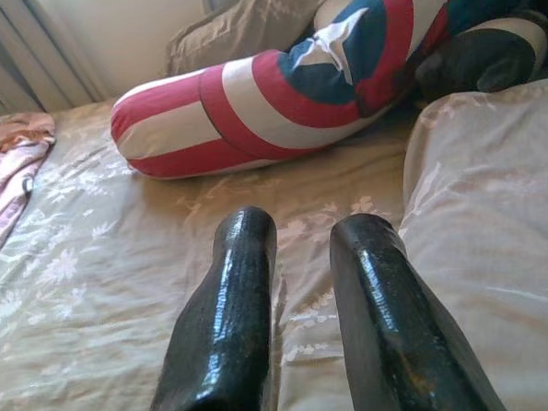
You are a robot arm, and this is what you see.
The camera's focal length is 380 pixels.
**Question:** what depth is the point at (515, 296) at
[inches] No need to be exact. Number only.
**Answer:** 11

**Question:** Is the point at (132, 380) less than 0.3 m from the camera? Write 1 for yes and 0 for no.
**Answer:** 0

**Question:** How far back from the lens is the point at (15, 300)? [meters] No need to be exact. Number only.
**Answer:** 0.60

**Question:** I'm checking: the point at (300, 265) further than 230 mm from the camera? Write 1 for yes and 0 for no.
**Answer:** 1

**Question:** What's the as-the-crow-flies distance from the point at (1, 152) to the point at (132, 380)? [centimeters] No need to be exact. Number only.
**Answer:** 90

